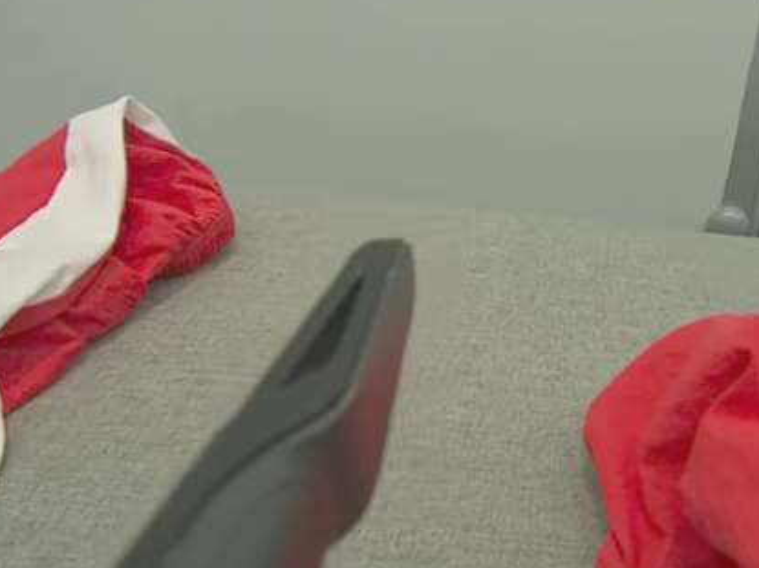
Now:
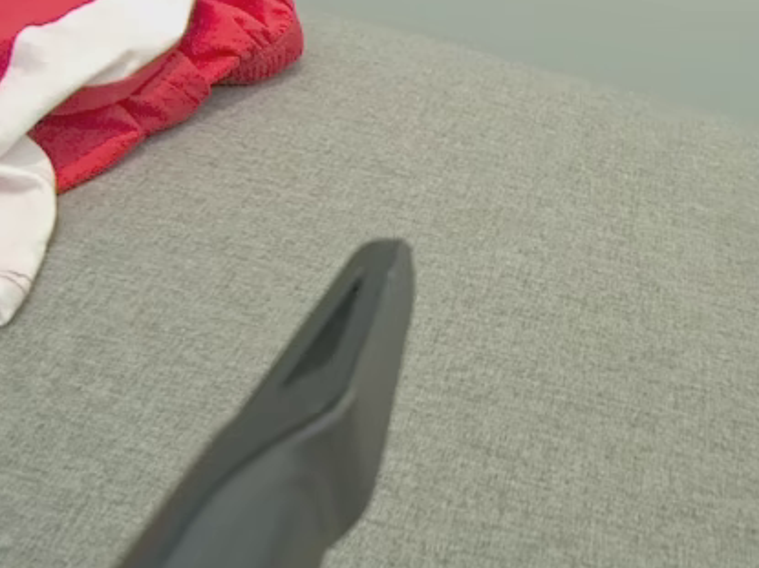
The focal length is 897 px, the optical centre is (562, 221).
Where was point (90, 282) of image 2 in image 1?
[44, 500]
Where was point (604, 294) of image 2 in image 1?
[543, 434]
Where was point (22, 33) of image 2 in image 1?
out of view
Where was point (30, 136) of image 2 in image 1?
out of view
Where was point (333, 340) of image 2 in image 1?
on the gripper
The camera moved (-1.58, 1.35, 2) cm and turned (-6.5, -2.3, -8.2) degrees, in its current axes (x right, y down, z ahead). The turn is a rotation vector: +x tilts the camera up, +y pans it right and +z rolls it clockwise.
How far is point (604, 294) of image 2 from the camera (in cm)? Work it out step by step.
Match in image 1: (543, 434)
Lens distortion: small
Without the rotation = (543, 434) rotated by (6.5, 2.3, 8.2) degrees = (557, 327)
Shift in x = 557 - 604 = -47 px
Pixels from centre = 557 - 562 = -5 px
Depth = (focal length * move right - pixels from centre * move ahead) / shift = (897 * (-1.58) - (-5) * 2) / (-47) = (-1417.26 - (-10)) / (-47) = -1407.26 / (-47) = 29.9 cm
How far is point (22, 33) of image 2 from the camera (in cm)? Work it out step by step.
Match in image 1: out of view, so can't triangulate
Depth by eye ≈ 28.5 cm
